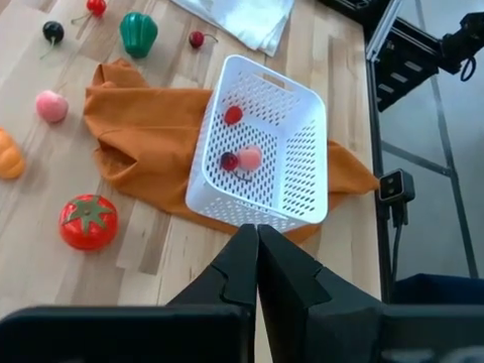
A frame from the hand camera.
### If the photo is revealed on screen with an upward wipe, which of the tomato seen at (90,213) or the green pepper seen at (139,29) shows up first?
The tomato

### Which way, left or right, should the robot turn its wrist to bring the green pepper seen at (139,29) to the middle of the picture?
Left

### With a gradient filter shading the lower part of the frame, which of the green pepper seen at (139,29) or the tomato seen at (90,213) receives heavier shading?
The tomato

